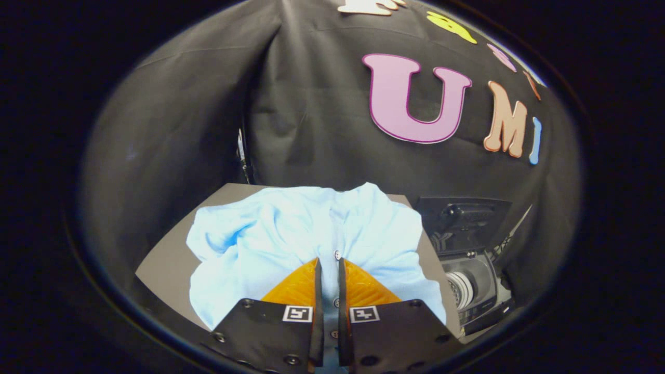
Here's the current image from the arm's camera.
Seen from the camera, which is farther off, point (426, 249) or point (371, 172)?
point (371, 172)
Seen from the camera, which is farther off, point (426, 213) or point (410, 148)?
point (410, 148)
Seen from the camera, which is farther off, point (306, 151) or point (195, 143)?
point (306, 151)
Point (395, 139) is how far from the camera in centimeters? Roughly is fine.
44cm
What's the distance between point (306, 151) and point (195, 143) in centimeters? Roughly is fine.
31cm
